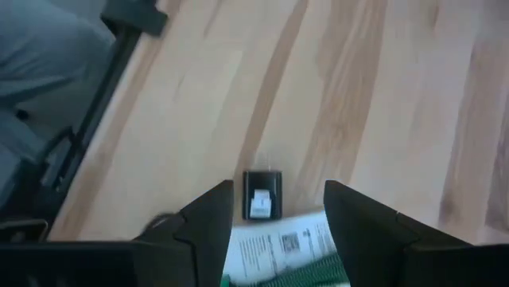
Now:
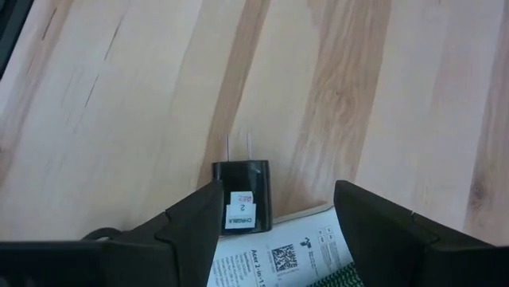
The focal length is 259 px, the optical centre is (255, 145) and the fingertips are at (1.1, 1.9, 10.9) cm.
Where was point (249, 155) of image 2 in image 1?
[268, 168]
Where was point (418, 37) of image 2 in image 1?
[399, 88]
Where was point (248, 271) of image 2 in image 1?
[264, 250]
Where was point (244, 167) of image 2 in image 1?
[264, 176]
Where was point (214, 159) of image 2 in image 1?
[244, 168]
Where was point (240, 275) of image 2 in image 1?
[258, 252]
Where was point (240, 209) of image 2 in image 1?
[261, 203]
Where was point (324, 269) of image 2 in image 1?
[319, 253]
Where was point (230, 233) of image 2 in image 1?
[252, 221]
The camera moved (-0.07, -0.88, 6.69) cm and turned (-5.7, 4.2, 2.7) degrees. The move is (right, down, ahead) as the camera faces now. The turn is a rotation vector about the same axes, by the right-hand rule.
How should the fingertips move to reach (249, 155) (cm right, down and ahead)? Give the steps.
Same point in image 1: (268, 168)
Lens distortion: small
Without the rotation = (268, 168) rotated by (5.7, -4.2, -2.7) degrees = (249, 142)
Disparity in y = 142 - 155 = -13 px
Pixels from centre = 142 - 145 = -3 px
Depth = (focal length * move down - pixels from centre * move ahead) / disparity = (259 * (-0.88) - (-3) * 6.69) / (-13) = (-227.92 - (-20.07)) / (-13) = -207.85 / (-13) = 16.0 cm
Right of the camera = (x - centre x) * depth / focal length = (249 - 255) * 16.0 / 259 = -0.4 cm
Down from the camera = (y - centre y) * depth / focal length = (155 - 145) * 16.0 / 259 = 0.6 cm
From the fingertips = (right, down, depth) - fingertips = (-0.4, 0.6, 16.0) - (1.1, 1.9, 10.9) = (-1.5, -1.3, 5.1) cm
If I closed now, would that point be between the fingertips? no
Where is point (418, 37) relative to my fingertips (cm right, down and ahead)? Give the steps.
Same point in image 1: (399, 88)
Lens distortion: small
Without the rotation = (399, 88) rotated by (5.7, -4.2, -2.7) degrees = (375, 57)
Disparity in x = 375 - 418 = -43 px
Pixels from centre = 375 - 255 = 120 px
Depth = (focal length * move right - pixels from centre * move ahead) / disparity = (259 * (-0.07) - 120 * 6.69) / (-43) = (-18.13 - 802.8) / (-43) = -820.93 / (-43) = 19.1 cm
Right of the camera: about 12.2 cm
Down from the camera: about -8.1 cm
From the fingertips = (right, down, depth) - fingertips = (12.2, -8.1, 19.1) - (1.1, 1.9, 10.9) = (11.1, -10.0, 8.2) cm
If I closed now, would that point be between the fingertips? no
